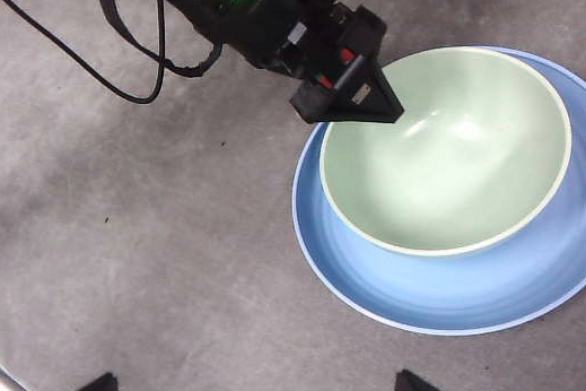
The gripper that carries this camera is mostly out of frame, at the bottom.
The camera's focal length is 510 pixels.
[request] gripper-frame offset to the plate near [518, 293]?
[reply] right by 15.6 centimetres, down by 5.4 centimetres, forward by 17.5 centimetres
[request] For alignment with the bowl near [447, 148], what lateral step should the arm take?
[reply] right by 13.3 centimetres
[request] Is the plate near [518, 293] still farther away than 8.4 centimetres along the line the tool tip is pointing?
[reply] yes
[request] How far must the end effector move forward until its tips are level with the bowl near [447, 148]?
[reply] 25.9 centimetres
